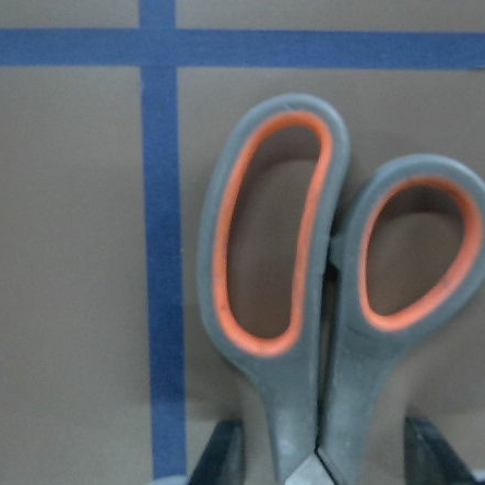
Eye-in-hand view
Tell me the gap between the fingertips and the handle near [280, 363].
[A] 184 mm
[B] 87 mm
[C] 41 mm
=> [C] 41 mm
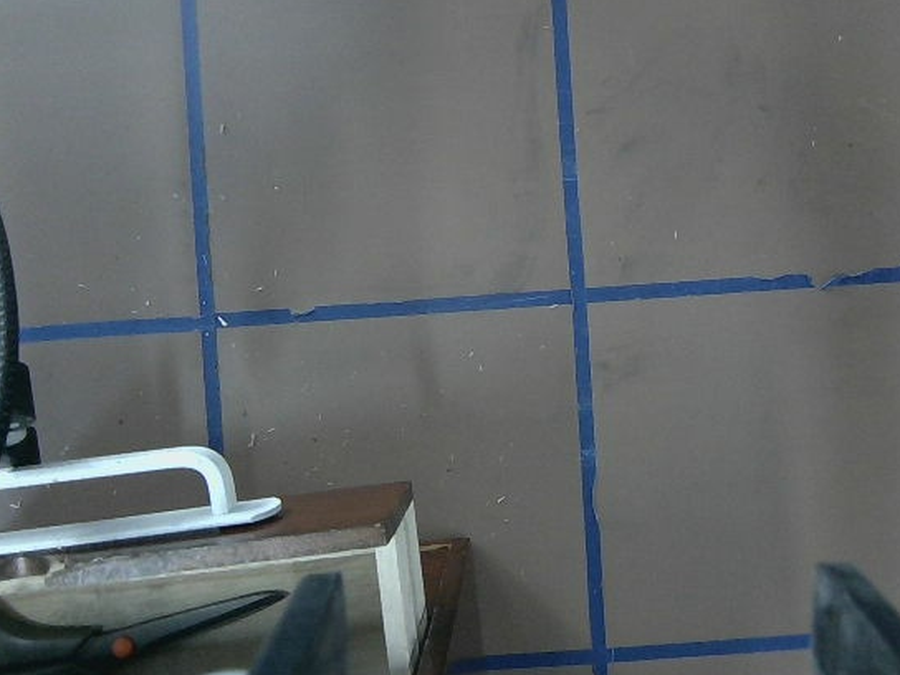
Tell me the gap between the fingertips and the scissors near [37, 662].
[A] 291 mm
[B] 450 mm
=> [A] 291 mm
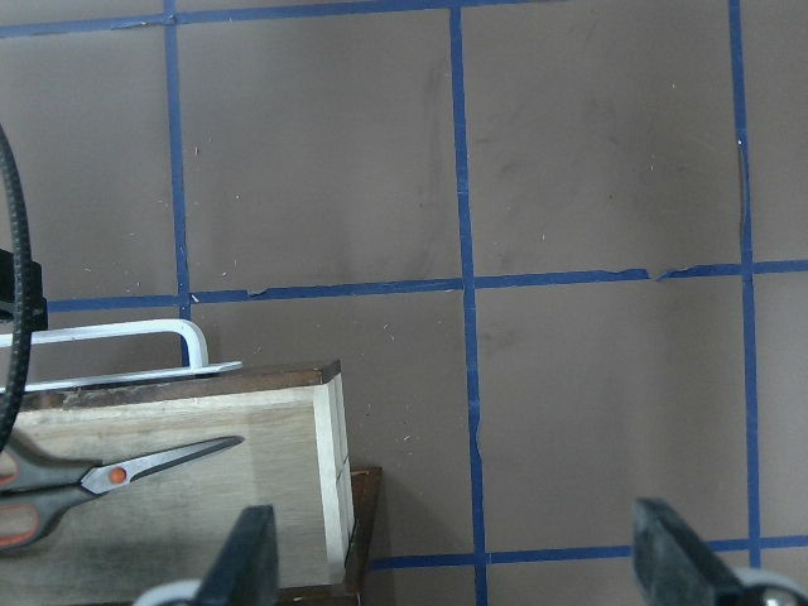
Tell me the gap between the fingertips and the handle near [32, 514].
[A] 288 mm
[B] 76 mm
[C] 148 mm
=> [A] 288 mm
